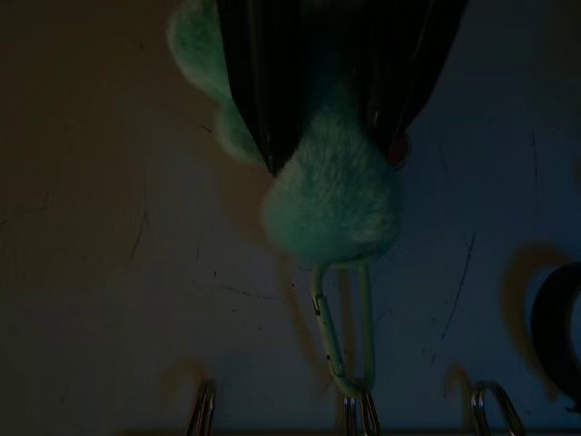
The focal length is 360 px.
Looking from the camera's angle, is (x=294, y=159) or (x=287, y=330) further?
(x=287, y=330)

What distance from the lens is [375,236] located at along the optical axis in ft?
0.28

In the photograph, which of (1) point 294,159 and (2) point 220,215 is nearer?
(1) point 294,159

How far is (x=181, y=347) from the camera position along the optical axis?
0.11 metres

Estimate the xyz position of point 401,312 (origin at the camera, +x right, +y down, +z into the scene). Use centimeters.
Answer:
(3.7, 3.0, 12.1)

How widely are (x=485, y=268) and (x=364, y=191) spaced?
0.258 feet

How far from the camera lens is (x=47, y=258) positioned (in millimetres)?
107

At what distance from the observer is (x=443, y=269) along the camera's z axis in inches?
5.01

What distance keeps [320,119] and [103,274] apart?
0.263 ft

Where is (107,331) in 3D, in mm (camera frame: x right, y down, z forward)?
(-55, 32, 108)

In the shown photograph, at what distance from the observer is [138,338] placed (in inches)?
4.29

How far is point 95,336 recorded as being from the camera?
107 mm

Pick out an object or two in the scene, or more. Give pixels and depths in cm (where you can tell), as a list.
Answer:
- green carabiner (345, 332)
- teal fluffy pom-pom (336, 203): 8.0 cm

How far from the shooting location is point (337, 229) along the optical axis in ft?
0.27

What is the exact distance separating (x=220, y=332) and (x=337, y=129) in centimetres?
7.2

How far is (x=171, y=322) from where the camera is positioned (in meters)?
0.11
